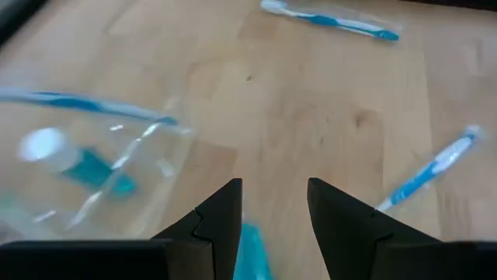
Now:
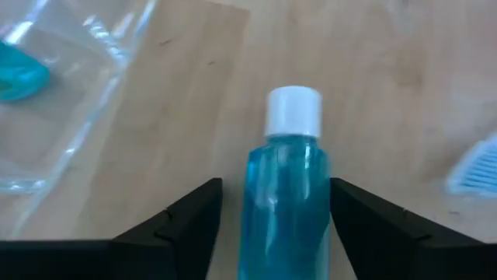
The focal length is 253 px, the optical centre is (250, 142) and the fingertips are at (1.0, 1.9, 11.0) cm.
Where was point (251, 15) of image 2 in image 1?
[238, 152]
